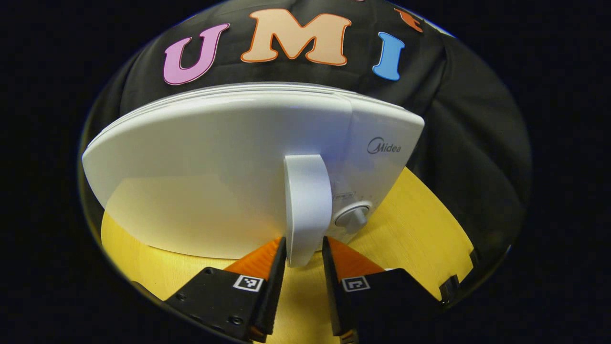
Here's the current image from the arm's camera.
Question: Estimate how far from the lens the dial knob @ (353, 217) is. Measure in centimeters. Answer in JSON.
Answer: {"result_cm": 12.9}

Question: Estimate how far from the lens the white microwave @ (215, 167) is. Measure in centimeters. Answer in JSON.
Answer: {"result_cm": 7.2}

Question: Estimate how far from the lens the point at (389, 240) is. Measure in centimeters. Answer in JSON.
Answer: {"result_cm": 23.9}

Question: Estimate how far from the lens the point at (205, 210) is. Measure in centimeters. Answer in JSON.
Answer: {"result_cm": 9.5}

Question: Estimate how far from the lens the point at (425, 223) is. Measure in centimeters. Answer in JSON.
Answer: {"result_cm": 26.3}

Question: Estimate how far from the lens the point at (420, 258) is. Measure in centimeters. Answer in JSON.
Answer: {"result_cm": 19.3}

